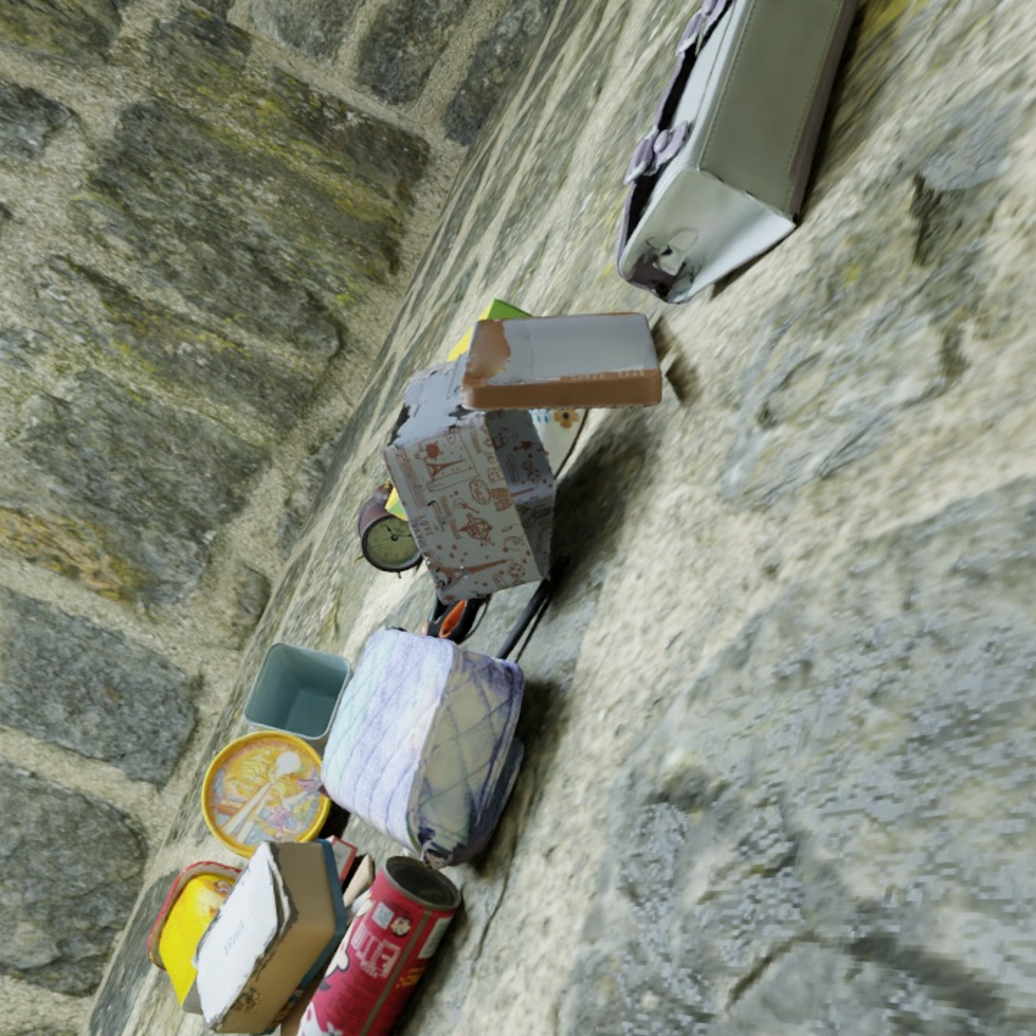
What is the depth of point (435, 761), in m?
0.845
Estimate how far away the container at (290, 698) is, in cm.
134.1
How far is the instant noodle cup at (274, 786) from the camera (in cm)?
126.9
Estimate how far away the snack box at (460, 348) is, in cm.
137.9
